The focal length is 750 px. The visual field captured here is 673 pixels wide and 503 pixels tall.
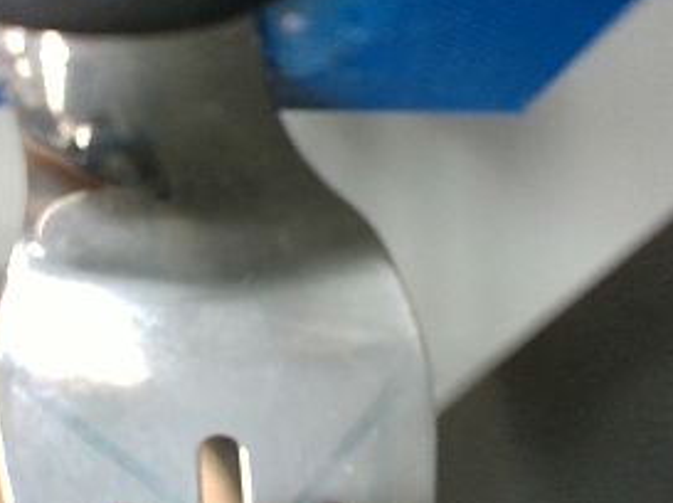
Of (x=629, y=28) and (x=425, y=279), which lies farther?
(x=425, y=279)

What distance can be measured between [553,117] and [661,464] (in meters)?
0.21

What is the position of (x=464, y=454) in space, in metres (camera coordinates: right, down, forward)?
(0.063, 0.100, 0.368)

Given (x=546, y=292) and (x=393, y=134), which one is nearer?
(x=393, y=134)

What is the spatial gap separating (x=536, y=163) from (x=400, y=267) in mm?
32

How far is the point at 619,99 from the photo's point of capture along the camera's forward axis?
0.421ft

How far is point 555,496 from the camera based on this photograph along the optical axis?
0.32 metres

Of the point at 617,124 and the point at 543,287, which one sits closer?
the point at 617,124

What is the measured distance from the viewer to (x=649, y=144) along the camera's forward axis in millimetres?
133

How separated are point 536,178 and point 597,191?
1.2 cm

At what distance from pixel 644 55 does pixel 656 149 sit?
0.02 m

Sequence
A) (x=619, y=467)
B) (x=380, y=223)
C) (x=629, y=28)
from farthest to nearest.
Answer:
(x=619, y=467) > (x=380, y=223) > (x=629, y=28)

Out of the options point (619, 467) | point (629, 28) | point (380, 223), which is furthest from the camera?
point (619, 467)

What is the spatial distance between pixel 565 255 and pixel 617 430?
198 millimetres

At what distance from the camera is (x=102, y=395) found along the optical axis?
7.7 centimetres

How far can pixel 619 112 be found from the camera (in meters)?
0.13

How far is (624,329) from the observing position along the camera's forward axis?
12.48 inches

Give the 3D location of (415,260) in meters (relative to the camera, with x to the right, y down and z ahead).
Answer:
(0.015, 0.002, 0.146)

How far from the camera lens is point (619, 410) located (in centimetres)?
32.0

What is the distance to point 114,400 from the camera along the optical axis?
0.08 meters

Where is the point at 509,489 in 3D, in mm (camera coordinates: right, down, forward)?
(79, 109, 345)

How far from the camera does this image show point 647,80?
4.98 inches

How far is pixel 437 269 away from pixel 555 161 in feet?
0.10
